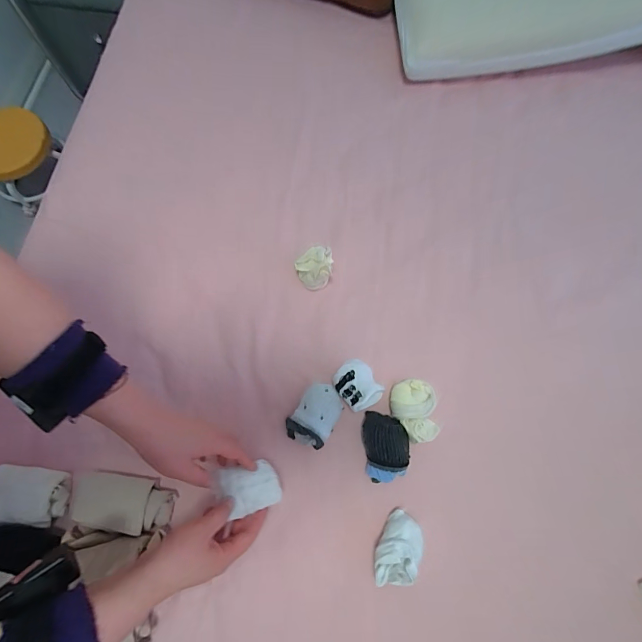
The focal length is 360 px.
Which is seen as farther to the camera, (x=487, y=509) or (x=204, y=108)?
(x=204, y=108)

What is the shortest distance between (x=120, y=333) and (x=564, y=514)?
2.420 feet

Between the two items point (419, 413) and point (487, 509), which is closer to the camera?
point (419, 413)

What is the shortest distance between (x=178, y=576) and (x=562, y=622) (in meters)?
0.520

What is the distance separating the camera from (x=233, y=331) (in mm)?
576

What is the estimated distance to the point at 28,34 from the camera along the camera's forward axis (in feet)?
3.763

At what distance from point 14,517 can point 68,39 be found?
55.95 inches

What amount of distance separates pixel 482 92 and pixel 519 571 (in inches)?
32.22

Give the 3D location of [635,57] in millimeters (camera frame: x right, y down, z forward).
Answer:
(604, -508, 743)

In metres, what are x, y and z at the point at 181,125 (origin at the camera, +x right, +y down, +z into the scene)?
(-0.317, -0.440, 0.797)

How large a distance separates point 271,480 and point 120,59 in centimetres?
91.5

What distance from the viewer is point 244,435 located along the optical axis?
0.512m

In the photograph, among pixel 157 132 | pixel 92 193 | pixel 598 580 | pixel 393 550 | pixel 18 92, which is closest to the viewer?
pixel 393 550

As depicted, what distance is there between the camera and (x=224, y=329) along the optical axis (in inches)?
22.69

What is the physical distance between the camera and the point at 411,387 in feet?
1.684

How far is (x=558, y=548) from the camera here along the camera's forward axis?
1.838 ft

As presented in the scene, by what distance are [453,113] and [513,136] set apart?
4.56 inches

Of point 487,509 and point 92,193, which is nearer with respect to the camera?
point 487,509

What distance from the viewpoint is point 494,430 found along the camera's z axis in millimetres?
632

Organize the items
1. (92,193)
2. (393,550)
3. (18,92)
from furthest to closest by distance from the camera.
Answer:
(18,92)
(92,193)
(393,550)

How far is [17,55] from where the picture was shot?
1.205 metres

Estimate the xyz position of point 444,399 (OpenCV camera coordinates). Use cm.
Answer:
(20.8, 13.4, 62.9)

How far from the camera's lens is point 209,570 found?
1.209ft
